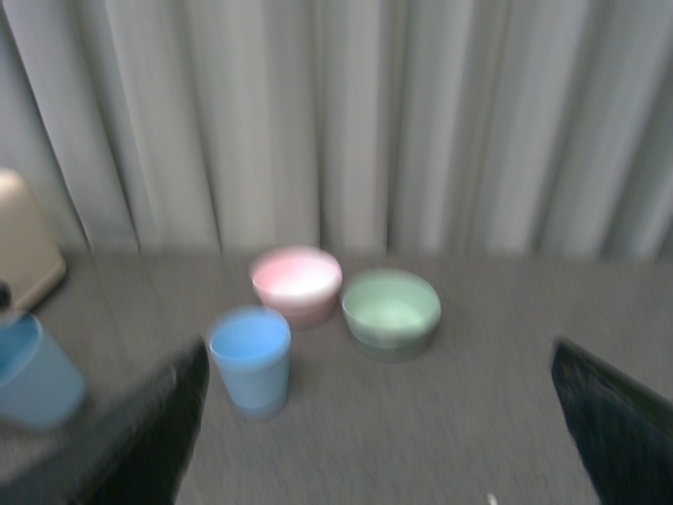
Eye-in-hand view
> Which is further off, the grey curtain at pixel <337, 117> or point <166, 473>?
the grey curtain at pixel <337, 117>
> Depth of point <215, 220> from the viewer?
about 707 millimeters
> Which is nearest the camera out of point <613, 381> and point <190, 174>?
point <613, 381>
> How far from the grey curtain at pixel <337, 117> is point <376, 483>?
about 480 millimeters
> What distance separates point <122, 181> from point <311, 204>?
about 307 millimeters
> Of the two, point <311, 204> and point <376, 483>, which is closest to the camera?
point <376, 483>
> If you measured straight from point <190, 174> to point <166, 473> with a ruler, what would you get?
about 610 millimeters
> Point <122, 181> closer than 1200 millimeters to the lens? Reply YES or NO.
YES
